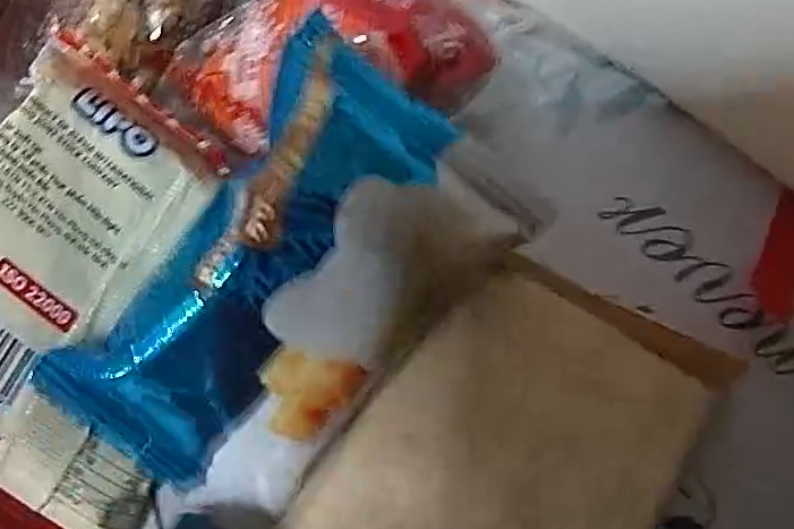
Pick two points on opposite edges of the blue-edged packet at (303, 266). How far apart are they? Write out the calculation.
True size ≈ 7.3 cm
Edge pixels: (139, 465), (432, 110)
Size in the image = √((432 − 139)² + (465 − 110)²) = 460 px
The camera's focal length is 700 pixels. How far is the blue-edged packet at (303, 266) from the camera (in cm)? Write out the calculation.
Distance = focal length × true size / size in the image = 700 × 7.3 / 460 = 11.1 cm
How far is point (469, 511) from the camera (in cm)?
10.9
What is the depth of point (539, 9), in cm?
13.1
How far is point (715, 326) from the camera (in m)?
0.13
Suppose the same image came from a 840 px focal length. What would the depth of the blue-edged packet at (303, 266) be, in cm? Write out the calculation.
Distance = focal length × true size / size in the image = 840 × 7.3 / 460 = 13.3 cm
